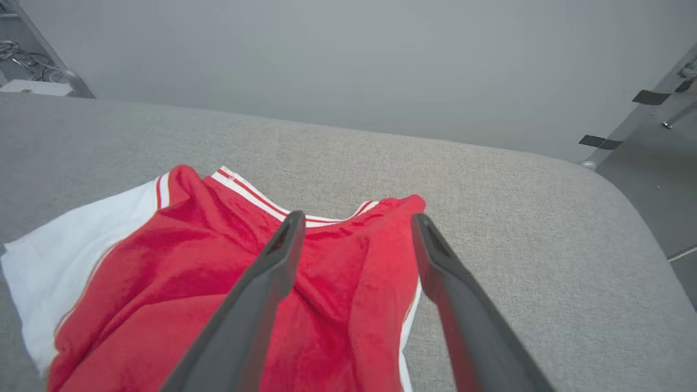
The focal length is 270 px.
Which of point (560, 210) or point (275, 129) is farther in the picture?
point (275, 129)

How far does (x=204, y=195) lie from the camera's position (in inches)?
8.70

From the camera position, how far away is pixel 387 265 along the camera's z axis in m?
0.159

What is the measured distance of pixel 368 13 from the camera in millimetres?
380

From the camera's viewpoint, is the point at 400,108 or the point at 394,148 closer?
the point at 394,148

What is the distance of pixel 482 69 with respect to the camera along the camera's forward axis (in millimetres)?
401

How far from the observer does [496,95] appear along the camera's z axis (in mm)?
428

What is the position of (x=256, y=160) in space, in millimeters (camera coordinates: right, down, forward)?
(-97, -38, 280)

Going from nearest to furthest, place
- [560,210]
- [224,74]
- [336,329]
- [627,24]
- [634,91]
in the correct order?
[336,329], [560,210], [627,24], [634,91], [224,74]

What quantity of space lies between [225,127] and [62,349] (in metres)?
0.251

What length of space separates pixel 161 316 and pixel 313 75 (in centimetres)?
44.0

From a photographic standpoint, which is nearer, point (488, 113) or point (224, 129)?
point (224, 129)

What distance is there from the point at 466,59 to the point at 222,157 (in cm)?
37.2

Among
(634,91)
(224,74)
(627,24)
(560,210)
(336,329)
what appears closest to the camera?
(336,329)

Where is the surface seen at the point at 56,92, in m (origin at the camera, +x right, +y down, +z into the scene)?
(-0.813, -0.291, 0.697)

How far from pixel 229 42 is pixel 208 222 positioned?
408mm

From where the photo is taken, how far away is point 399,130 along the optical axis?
0.528 metres

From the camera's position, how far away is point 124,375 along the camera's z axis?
129 millimetres

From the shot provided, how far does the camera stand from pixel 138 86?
609 millimetres

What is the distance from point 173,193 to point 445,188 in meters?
0.251

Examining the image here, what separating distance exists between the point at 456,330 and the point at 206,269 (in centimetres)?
16.1

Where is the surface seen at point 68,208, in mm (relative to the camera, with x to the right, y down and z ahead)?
(-250, 10, 228)

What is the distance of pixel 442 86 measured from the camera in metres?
0.439
